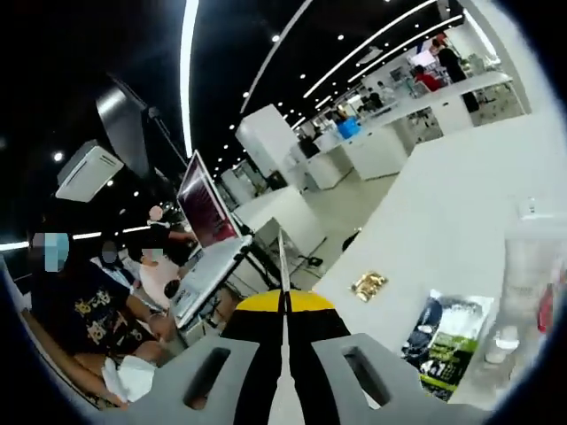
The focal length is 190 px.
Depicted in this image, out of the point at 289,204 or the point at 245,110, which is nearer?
the point at 289,204

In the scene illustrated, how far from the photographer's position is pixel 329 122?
483.1 centimetres

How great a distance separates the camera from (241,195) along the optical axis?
508.6cm

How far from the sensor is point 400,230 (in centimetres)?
39.5

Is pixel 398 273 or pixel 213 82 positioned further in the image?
pixel 213 82

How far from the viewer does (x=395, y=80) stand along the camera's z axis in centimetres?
360.0

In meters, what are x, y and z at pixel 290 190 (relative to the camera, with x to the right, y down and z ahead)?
(0.053, -0.199, 2.010)

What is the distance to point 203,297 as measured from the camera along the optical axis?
31.5cm

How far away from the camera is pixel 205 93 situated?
2.606 metres

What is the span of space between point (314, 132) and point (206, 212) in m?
5.221

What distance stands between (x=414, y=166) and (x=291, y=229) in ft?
5.011

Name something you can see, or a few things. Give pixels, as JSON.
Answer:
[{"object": "thin sachet", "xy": [283, 266]}]

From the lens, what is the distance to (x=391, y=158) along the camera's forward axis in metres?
2.320

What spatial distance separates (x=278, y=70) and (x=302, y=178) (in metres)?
2.657

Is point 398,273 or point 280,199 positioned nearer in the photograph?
point 398,273

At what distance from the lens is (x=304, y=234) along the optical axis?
207.7 cm

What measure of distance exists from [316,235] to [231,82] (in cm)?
302.3

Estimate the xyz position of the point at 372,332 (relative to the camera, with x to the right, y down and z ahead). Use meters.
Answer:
(0.142, 0.201, 0.233)
